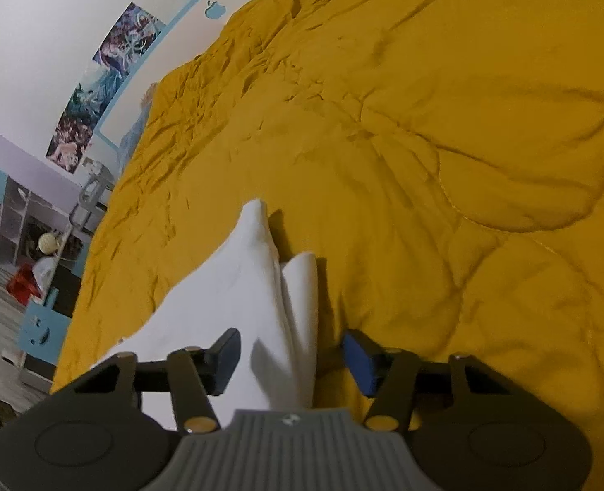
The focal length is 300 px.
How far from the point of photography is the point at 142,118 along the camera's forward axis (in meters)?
1.235

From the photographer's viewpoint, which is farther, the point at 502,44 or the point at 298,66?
the point at 298,66

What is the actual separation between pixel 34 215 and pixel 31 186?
562 millimetres

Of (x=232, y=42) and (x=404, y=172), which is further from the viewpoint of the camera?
(x=232, y=42)

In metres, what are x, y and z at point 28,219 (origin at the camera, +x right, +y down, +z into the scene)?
(-2.311, -0.264, 1.869)

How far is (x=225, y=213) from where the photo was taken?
0.970 ft

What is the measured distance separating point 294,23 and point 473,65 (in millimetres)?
774

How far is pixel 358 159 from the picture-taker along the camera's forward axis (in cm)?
18.7

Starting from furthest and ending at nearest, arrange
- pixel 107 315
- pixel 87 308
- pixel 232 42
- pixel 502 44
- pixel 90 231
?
pixel 90 231 > pixel 232 42 > pixel 87 308 > pixel 107 315 > pixel 502 44

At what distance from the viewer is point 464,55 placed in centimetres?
16.5

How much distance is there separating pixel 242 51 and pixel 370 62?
794mm

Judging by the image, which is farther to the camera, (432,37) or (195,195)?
(195,195)

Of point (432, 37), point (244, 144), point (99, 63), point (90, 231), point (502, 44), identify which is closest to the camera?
point (502, 44)

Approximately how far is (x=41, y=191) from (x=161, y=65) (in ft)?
4.018

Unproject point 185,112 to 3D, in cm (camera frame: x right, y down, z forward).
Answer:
(-43.5, -51.1, 105.4)

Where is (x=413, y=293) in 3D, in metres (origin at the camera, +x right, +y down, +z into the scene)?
(0.044, 0.019, 0.117)

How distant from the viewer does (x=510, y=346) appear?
7.9 centimetres

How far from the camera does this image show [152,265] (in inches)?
16.42

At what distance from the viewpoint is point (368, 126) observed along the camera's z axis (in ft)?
0.652

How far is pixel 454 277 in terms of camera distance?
10.7 centimetres

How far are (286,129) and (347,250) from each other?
18.9 cm

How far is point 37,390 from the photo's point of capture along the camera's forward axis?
5.421ft

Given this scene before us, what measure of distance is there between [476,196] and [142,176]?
46.43 inches
